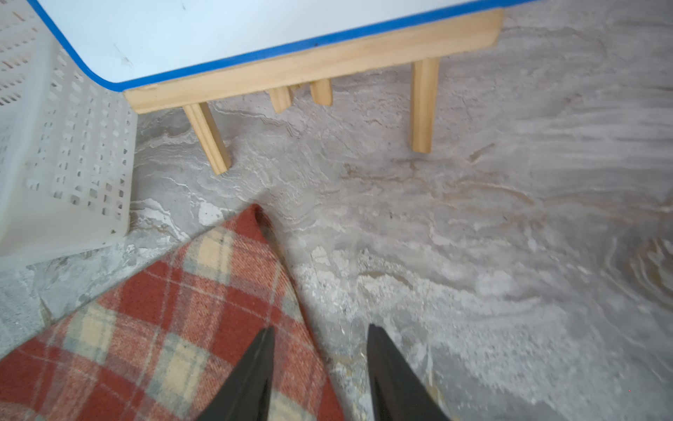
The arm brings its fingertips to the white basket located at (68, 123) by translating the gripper 19 centimetres to the left, 6 centimetres up and 11 centimetres forward.
